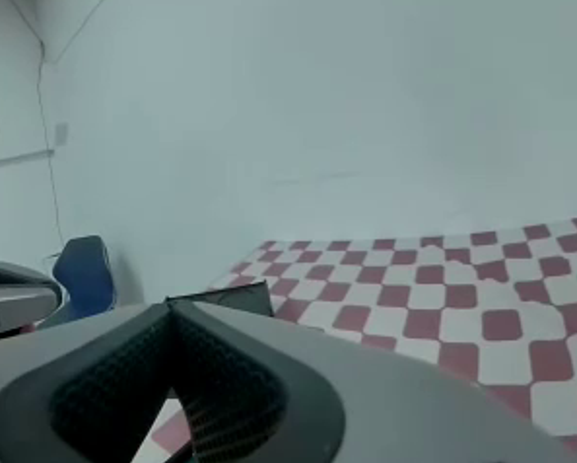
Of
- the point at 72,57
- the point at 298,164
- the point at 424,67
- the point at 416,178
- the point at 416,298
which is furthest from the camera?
the point at 72,57

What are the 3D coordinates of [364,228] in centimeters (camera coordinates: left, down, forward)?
(-23.6, -0.6, 97.6)

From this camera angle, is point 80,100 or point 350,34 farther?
point 80,100

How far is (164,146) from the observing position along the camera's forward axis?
3.984 ft

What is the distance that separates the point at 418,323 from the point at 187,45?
114.6 centimetres

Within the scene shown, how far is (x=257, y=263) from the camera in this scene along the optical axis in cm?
98.7

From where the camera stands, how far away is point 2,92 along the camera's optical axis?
1246 mm

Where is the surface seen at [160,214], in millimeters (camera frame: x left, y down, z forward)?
(638, -67, 1400)

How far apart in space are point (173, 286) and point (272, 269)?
2.878ft

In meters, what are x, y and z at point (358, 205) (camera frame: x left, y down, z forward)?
(-0.216, -0.076, 0.954)

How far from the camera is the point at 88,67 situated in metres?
1.252

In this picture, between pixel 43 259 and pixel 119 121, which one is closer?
pixel 119 121

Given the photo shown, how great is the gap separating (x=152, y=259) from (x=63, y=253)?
607 millimetres

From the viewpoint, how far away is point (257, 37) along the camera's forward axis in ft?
2.775

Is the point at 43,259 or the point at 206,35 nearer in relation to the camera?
the point at 206,35

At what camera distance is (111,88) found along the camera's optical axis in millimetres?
1226

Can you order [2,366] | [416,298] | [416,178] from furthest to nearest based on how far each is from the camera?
[416,178] → [416,298] → [2,366]

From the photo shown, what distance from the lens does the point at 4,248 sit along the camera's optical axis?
1.413 meters

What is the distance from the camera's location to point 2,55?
1182 mm

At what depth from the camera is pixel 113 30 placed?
106.3cm

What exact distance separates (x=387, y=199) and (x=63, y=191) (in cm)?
205.7

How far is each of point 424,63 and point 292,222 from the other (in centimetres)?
64.2

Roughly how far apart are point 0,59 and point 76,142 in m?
0.954
